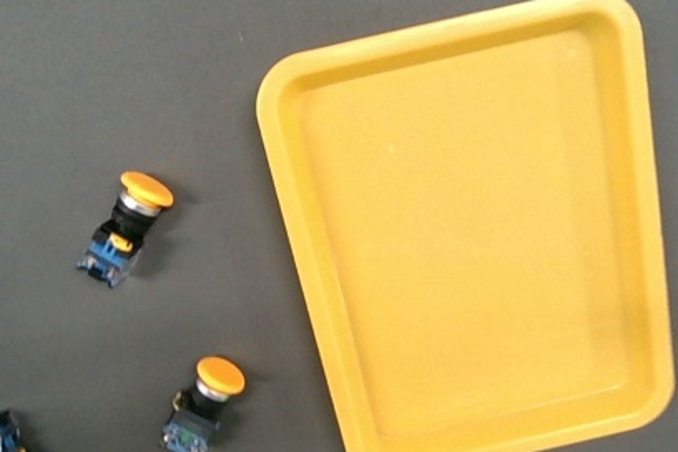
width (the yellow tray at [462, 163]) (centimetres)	26.4
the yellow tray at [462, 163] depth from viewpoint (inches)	18.8
